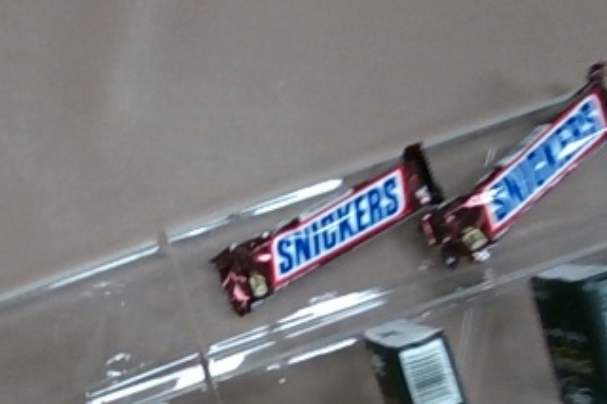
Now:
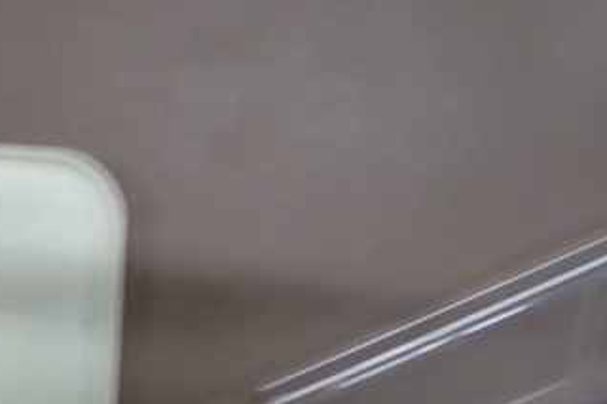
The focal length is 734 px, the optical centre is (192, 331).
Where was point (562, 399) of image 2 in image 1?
[69, 389]
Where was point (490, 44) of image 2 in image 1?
[6, 102]
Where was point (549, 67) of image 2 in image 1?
[52, 123]
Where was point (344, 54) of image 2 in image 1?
out of view
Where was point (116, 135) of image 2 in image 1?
out of view
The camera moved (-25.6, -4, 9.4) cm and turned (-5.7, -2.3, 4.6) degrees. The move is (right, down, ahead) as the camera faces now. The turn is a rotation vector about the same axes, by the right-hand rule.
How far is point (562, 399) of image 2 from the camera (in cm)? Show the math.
Match in image 1: (69, 389)
Lens distortion: small
Corrected for the turn = (69, 389) rotated by (5.7, 2.3, -4.6) degrees = (102, 324)
Parallax in x = 102 - 562 = -460 px
Pixels from centre = 102 - 192 = -90 px
Depth = (focal length × move right - pixels from centre × move ahead) / parallax = (734 × (-25.6) - (-90) × 9.4) / (-460) = (-18790.4 - (-846)) / (-460) = -17944.4 / (-460) = 39.0 cm
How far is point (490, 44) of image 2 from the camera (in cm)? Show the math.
Match in image 1: (6, 102)
Lens distortion: small
Corrected for the turn = (6, 102) rotated by (5.7, 2.3, -4.6) degrees = (10, 37)
Parallax in x = 10 - 490 = -480 px
Pixels from centre = 10 - 192 = -182 px
Depth = (focal length × move right - pixels from centre × move ahead) / parallax = (734 × (-25.6) - (-182) × 9.4) / (-480) = (-18790.4 - (-1710.8)) / (-480) = -17079.6 / (-480) = 35.6 cm
